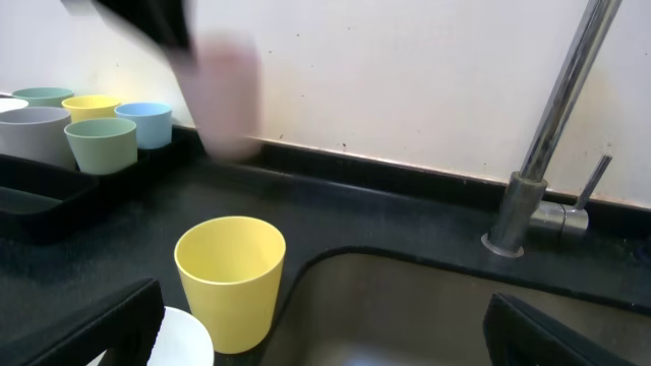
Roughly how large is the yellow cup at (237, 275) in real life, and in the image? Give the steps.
Real size ~ 9.8 cm
Opposite edges: (220, 218), (257, 342)
Apparent size = sqrt((257 - 220)**2 + (342 - 218)**2) = 129 px
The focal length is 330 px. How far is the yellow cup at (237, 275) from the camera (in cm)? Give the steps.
Distance from the camera = focal length * real size / apparent size = 330 * 9.8 / 129 = 25.1 cm
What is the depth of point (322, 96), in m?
0.49
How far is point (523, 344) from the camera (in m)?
0.08
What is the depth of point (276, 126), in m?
0.52
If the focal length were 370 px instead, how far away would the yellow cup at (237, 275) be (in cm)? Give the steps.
Distance from the camera = focal length * real size / apparent size = 370 * 9.8 / 129 = 28.1 cm
